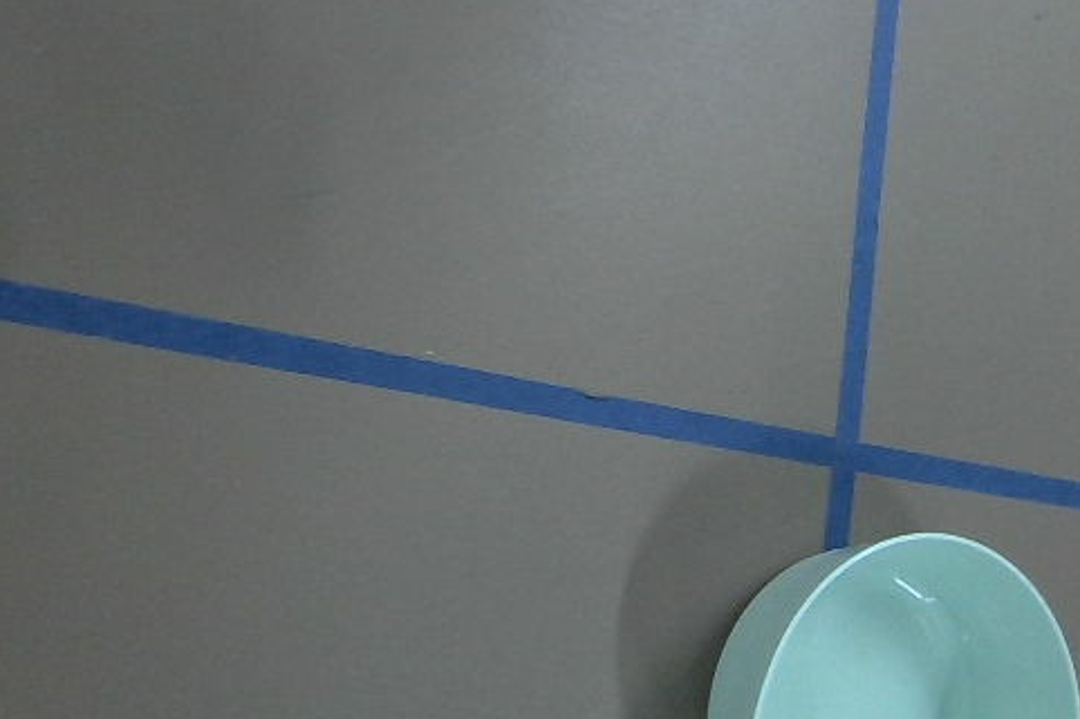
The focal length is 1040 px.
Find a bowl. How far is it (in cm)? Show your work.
Location: (913, 648)
Opposite edges: (724, 647), (1065, 647)
Span in the image = 1065 − 724 = 341 px
Actual span ≈ 10.7 cm
Depth = focal length × actual span ÷ span in the image = 1040 × 10.7 ÷ 341 = 32.6 cm
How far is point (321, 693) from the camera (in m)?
0.28
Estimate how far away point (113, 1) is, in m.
0.28
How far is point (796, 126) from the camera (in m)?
0.36
